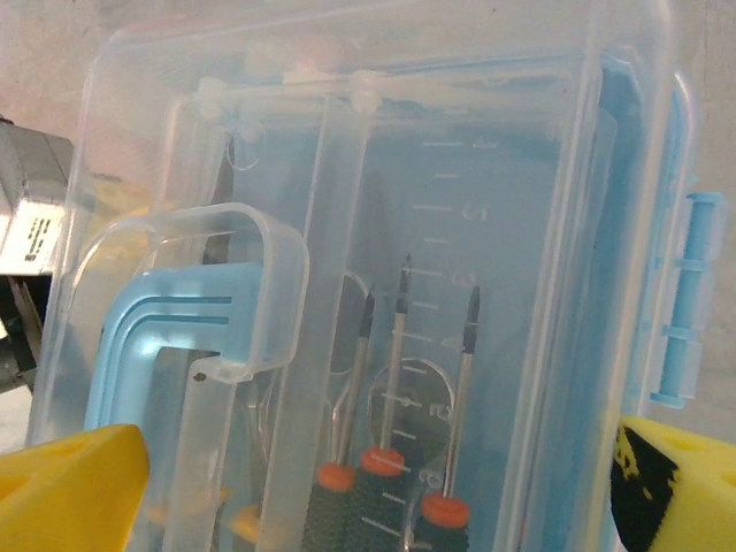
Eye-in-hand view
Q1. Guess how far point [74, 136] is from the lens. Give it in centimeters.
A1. 35

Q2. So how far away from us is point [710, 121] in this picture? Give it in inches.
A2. 6

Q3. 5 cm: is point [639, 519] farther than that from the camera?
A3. Yes

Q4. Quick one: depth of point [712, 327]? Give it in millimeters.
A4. 152

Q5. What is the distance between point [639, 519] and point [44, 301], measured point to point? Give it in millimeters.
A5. 225

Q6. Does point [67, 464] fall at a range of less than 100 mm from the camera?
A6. Yes

